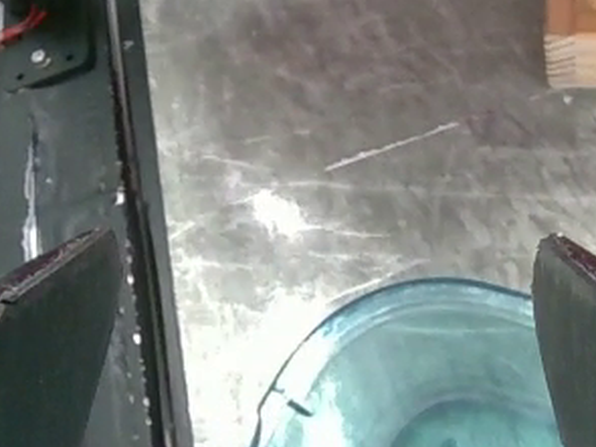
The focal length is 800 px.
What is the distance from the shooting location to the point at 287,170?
490 mm

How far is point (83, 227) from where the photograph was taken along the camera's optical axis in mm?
516

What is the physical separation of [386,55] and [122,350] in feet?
0.79

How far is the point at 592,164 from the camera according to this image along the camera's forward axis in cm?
43.0

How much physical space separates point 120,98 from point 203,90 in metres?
0.06

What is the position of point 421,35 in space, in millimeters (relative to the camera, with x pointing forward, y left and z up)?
(501, -80, 122)

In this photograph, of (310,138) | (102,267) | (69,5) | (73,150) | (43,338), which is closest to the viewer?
(43,338)

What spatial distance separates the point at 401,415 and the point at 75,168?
0.911ft

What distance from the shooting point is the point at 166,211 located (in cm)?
50.7

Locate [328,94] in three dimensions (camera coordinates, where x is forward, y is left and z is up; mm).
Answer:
(505, -20, 83)

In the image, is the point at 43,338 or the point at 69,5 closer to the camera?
the point at 43,338

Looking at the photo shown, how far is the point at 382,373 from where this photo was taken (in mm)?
368

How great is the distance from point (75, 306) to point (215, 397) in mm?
327

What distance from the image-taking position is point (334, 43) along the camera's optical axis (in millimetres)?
520

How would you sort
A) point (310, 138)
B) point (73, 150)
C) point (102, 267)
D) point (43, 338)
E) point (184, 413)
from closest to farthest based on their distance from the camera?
point (43, 338) → point (102, 267) → point (184, 413) → point (310, 138) → point (73, 150)

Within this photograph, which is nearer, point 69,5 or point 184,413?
point 184,413

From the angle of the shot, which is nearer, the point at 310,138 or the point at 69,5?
the point at 310,138

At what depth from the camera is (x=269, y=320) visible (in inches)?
17.87

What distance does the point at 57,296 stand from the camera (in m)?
0.12

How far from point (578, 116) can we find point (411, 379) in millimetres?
183

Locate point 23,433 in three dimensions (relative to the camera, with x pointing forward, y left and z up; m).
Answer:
(0.111, 0.037, -0.028)

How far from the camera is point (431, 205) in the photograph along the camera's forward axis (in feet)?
1.48

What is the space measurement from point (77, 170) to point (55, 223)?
38mm
